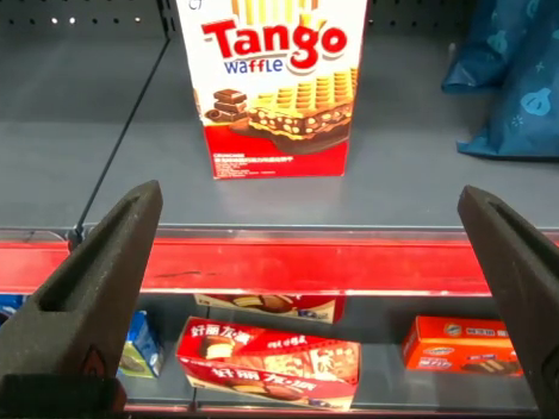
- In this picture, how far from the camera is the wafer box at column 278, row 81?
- 22.2 centimeters, roughly.
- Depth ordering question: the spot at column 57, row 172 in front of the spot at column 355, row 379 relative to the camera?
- yep
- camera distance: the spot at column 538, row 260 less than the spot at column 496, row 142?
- yep
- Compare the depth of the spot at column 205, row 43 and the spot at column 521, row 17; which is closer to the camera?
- Pretty sure it's the spot at column 205, row 43.
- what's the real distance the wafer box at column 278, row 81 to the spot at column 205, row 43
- Best guess: 4.4 centimeters.
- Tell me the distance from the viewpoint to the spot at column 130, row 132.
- 31.9 centimeters from the camera.
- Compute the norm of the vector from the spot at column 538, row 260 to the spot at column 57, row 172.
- approx 30.4 centimeters
